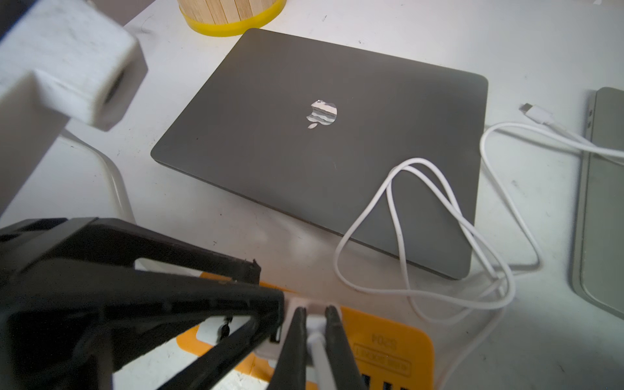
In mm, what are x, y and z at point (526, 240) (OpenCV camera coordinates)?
(176, 36, 179)

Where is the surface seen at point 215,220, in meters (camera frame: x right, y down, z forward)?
(-0.088, 0.023, 0.201)

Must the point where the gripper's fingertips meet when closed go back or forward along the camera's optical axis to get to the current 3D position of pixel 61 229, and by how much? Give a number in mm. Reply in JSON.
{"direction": "back", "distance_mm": 22}

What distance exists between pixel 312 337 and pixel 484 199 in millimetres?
196

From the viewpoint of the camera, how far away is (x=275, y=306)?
9.4cm

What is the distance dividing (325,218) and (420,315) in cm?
9.7

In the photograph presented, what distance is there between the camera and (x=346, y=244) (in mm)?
186

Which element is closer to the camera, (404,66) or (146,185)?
(146,185)

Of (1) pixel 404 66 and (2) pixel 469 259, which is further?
(1) pixel 404 66

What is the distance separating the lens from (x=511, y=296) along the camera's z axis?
0.522 feet

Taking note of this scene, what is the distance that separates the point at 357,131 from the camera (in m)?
0.218

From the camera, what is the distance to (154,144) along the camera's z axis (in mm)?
240

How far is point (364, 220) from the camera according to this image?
7.20 inches

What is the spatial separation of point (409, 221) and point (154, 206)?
0.233 meters

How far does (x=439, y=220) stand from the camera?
0.179 meters

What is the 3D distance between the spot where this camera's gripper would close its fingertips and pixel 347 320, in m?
0.039

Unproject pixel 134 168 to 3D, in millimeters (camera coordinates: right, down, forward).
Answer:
(-187, -25, 230)

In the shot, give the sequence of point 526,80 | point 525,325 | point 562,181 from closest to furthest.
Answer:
point 525,325
point 562,181
point 526,80

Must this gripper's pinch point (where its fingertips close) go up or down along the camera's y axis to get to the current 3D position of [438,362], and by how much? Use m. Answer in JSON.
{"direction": "down", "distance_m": 0.057}

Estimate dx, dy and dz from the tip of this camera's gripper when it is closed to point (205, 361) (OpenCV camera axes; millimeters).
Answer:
(-39, 6, -16)

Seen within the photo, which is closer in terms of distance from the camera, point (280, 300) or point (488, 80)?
point (280, 300)

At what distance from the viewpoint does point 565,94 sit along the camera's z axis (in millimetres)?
239

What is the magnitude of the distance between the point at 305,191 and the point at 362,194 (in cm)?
5.0

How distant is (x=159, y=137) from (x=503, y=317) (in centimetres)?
35.1

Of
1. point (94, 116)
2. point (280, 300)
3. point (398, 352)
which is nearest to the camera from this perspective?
point (94, 116)

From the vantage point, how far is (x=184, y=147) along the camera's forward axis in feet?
0.740

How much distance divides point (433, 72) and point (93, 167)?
385 mm
